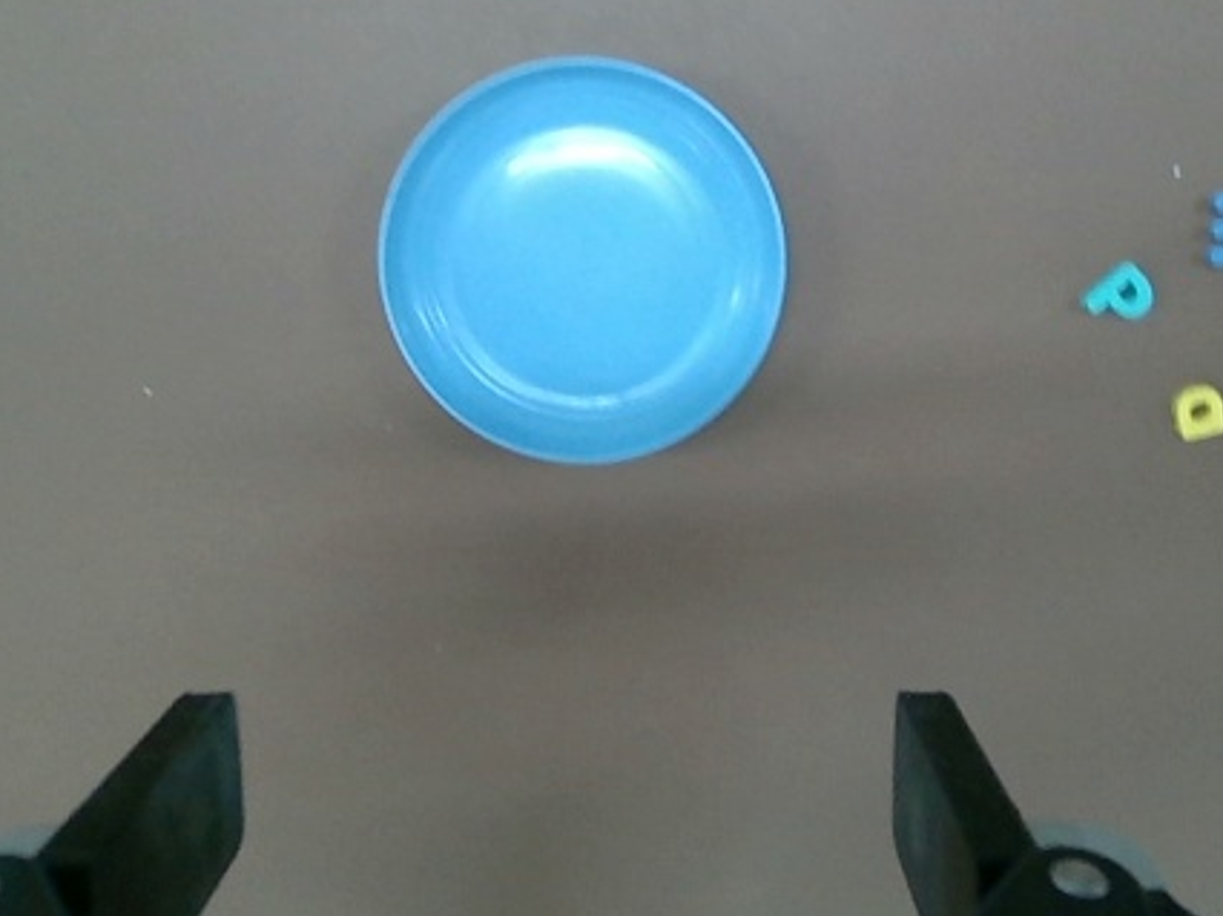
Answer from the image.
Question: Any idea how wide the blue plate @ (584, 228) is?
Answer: ~19.7 cm.

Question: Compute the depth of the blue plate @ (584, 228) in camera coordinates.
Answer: ~55.6 cm.

